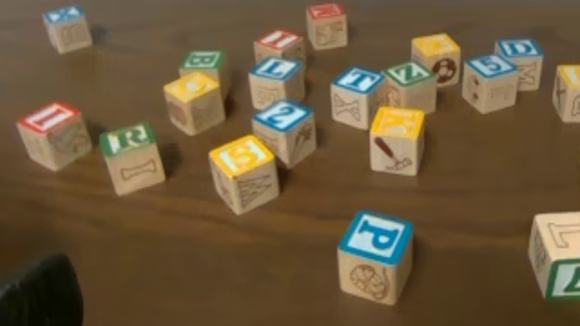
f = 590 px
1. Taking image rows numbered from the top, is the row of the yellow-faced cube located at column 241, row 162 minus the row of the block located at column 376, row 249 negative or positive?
negative
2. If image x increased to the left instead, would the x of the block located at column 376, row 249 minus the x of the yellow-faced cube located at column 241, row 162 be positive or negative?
negative
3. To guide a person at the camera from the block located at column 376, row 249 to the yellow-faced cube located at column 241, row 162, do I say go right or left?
left
